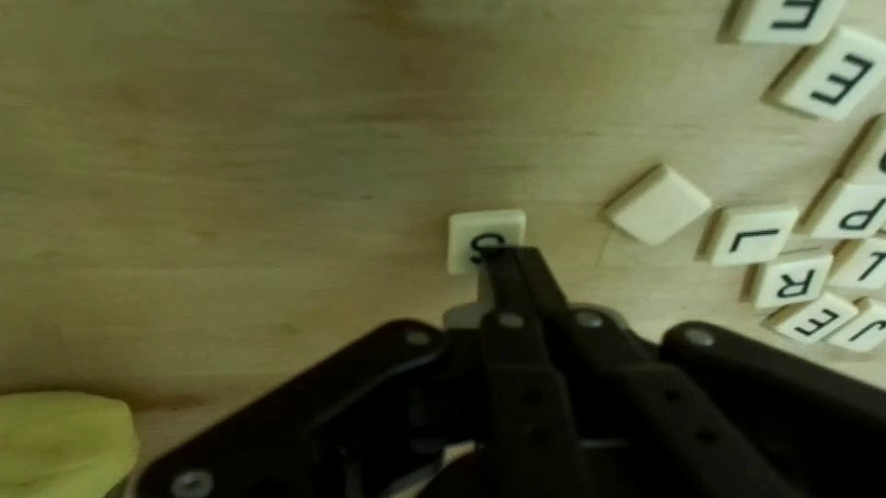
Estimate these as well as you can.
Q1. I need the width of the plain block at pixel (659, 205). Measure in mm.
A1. Close to 20mm.

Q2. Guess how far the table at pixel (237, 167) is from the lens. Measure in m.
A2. 0.149m.

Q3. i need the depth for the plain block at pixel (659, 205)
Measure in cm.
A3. 16.4cm.

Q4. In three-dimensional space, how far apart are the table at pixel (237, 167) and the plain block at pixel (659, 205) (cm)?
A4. Around 10.2cm.

